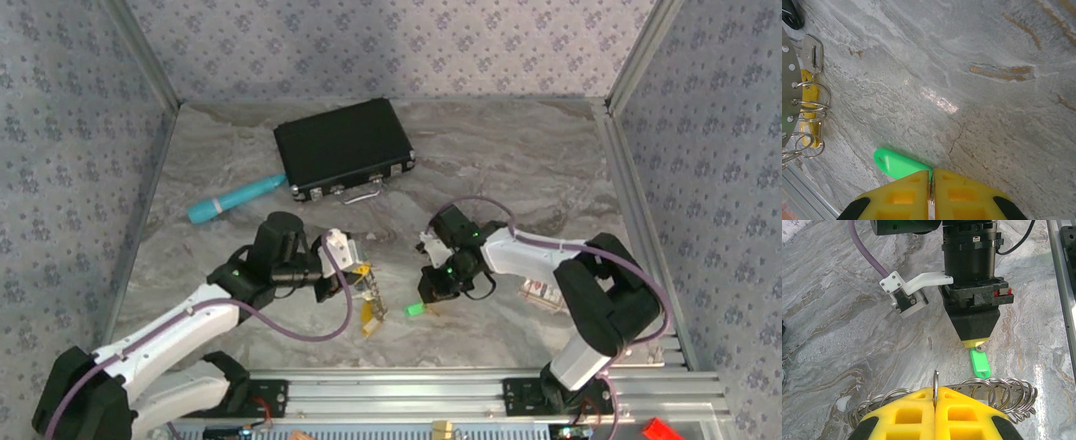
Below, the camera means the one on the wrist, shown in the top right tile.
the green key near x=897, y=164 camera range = 11.0 cm
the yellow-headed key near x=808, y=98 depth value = 13.1 cm
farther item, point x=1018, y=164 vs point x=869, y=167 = Point x=869, y=167
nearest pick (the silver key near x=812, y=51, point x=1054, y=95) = Point x=1054, y=95
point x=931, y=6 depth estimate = 7.5 cm
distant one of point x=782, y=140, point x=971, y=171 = Point x=782, y=140
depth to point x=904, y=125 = 10.4 cm
